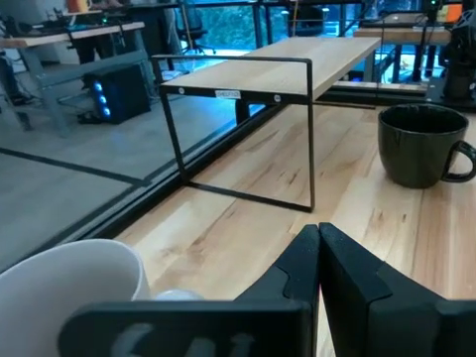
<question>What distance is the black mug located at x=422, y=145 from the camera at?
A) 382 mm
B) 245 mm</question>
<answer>A</answer>
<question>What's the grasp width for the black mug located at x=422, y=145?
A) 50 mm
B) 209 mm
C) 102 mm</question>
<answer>C</answer>
